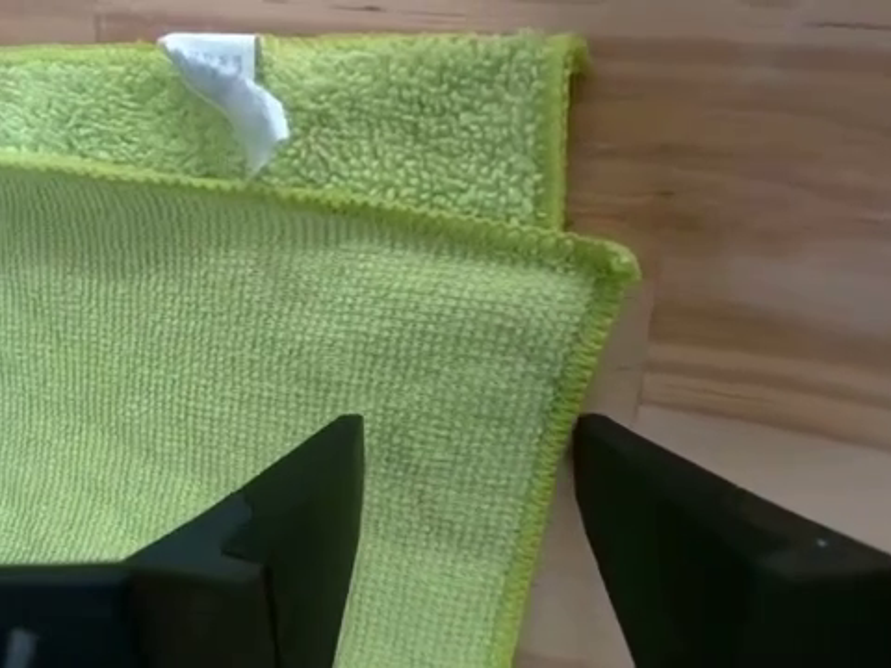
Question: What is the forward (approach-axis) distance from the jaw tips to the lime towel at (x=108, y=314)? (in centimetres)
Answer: 3.4 centimetres

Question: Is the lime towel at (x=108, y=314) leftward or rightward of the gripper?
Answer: Left

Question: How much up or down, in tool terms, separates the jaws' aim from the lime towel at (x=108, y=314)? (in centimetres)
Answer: Up 1.3 centimetres

